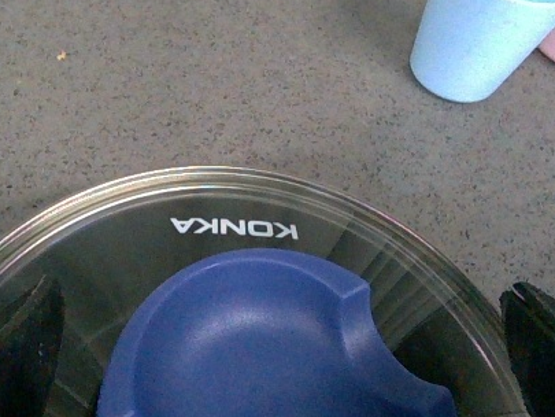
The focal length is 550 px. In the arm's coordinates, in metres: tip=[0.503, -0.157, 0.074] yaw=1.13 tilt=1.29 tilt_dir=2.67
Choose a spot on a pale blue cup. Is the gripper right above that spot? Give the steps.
Pale blue cup: pixel (492, 32)
Going straight down, the gripper lands at: (275, 299)
Gap right in the image ≈ 0.140 m
Gap up in the image ≈ 0.207 m
Image right, in the arm's axes = (cos(yaw), sin(yaw)) = (cos(1.13), sin(1.13)) = (0.427, 0.904)
Image up, in the arm's axes = (-sin(yaw), cos(yaw)) = (-0.904, 0.427)
Move = gap right × image right + gap up × image up = 0.140 × (0.427, 0.904) + 0.207 × (-0.904, 0.427) = (-0.127, 0.215) m
Goal = tip + move = (0.503, -0.157) + (-0.127, 0.215) = (0.376, 0.058) m
Distance to move = √((-0.127)² + 0.215²) = 0.250 m
Lined up (within 0.02 m)? 0.250 ≥ 0.02, so no
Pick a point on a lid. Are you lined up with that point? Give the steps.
Lid: pixel (211, 213)
Going straight down, the gripper lands at: (275, 299)
Gap right in the image ≈ -0.009 m
Gap up in the image ≈ 0.052 m
Image right, in the arm's axes = (cos(yaw), sin(yaw)) = (cos(1.13), sin(1.13)) = (0.427, 0.904)
Image up, in the arm's axes = (-sin(yaw), cos(yaw)) = (-0.904, 0.427)
Move = gap right × image right + gap up × image up = -0.009 × (0.427, 0.904) + 0.052 × (-0.904, 0.427) = (-0.051, 0.014) m
Goal = tip + move = (0.503, -0.157) + (-0.051, 0.014) = (0.452, -0.143) m
Distance to move = √((-0.051)² + 0.014²) = 0.053 m
Lined up (within 0.02 m)? 0.053 ≥ 0.02, so no
